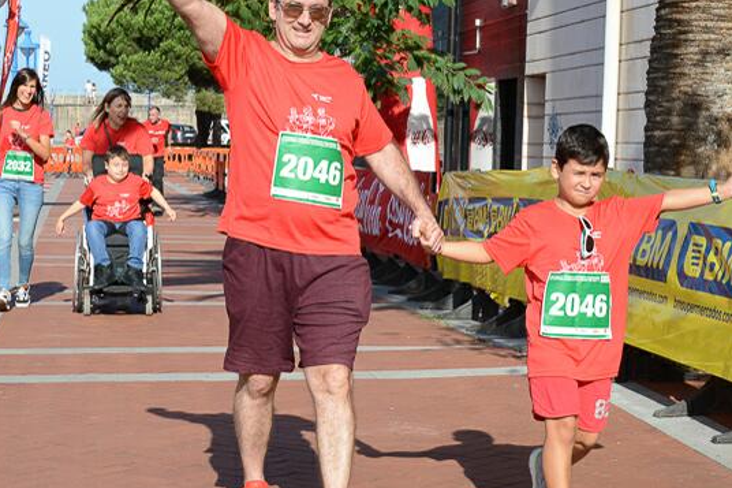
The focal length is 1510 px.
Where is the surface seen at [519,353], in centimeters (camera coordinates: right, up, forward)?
(113, -80, 1112)

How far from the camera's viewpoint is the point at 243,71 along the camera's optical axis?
5.47m

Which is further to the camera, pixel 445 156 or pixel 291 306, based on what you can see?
pixel 445 156

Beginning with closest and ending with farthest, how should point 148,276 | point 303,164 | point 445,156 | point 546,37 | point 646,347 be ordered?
point 303,164, point 646,347, point 148,276, point 546,37, point 445,156

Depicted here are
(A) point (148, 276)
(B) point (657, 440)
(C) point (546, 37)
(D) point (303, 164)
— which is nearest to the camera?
(D) point (303, 164)

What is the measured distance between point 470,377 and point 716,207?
2200mm

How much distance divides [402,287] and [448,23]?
949 inches

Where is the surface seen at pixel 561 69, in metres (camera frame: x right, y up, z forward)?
(3.63, 3.24, 28.02)

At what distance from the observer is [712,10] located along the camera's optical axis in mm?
11494

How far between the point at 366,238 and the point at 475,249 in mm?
12142

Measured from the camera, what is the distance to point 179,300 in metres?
14.5

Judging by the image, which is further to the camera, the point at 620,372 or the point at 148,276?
the point at 148,276

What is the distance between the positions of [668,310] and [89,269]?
5752mm

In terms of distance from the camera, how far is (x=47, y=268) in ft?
58.1

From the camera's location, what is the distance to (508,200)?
12.3 meters

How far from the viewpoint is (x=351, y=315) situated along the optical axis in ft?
18.0

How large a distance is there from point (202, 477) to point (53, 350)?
4.26 m

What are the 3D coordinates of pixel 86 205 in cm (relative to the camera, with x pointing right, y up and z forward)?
(-242, 33, 1299)

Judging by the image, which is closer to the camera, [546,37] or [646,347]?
[646,347]

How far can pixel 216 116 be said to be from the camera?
63145mm

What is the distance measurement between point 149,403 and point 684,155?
16.4ft

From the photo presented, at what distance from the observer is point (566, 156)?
18.7ft

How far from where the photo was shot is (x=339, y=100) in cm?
549
